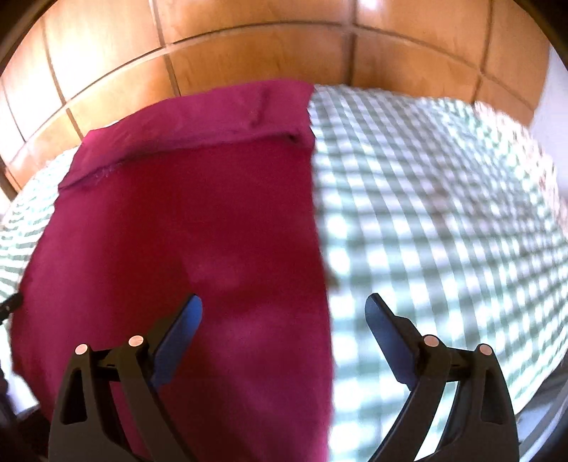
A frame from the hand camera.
Camera distance of the spot at <266, 183>? The image puts the spot at <266, 183> at a depth of 19.1 cm.
From the camera, how far is the sheet at <444, 213>? By my estimate, the sheet at <444, 213> is 17.5 cm from the camera.
Need depth of the spot at <394, 323> from the camera. Looking through the camera, the spot at <394, 323> is about 8.3 cm away.
